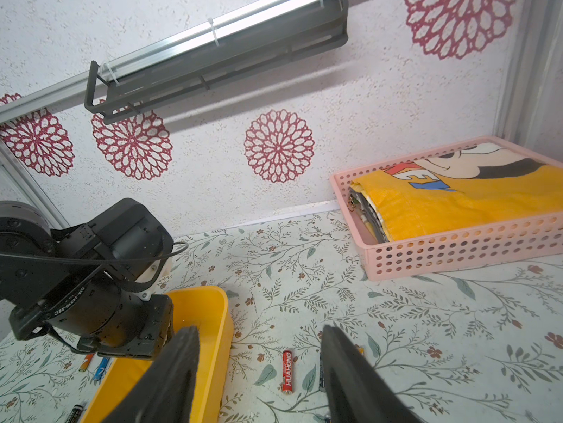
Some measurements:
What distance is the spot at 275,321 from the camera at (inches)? 15.7 inches
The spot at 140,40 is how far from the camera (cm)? 45.2 centimeters
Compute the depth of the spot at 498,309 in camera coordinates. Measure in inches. 13.6 inches
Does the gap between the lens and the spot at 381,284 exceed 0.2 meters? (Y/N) Y
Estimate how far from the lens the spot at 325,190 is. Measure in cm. 62.7 centimeters
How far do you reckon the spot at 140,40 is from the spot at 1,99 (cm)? 41.0 centimeters
